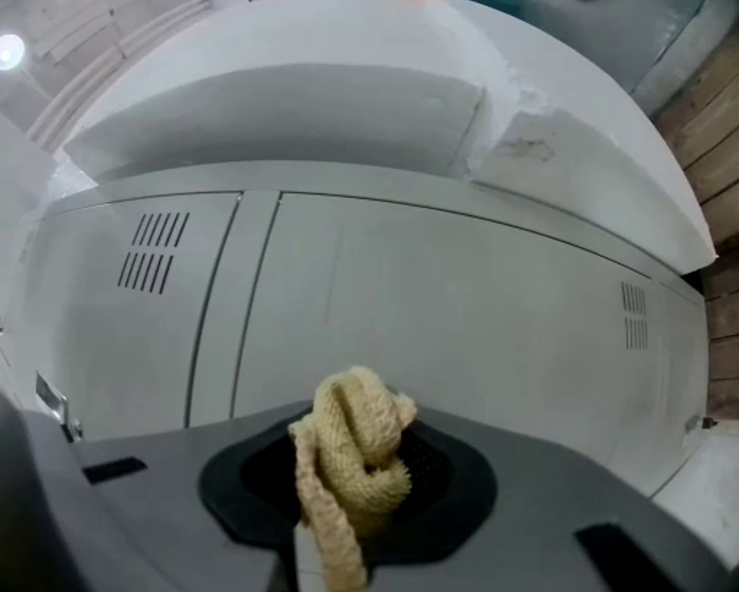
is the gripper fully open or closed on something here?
It looks closed on the bunched-up cream fabric.

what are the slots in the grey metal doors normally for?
They're normally for ventilation, letting air in and out of the cabinet.

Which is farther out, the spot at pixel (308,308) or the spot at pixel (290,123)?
the spot at pixel (290,123)

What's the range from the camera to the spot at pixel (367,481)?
~71mm

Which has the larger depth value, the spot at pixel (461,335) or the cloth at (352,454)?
the spot at pixel (461,335)

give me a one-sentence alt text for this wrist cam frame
A wide-angle view of a cream knit item bunched up at the gripper, in front of light grey metal doors with vent slots.

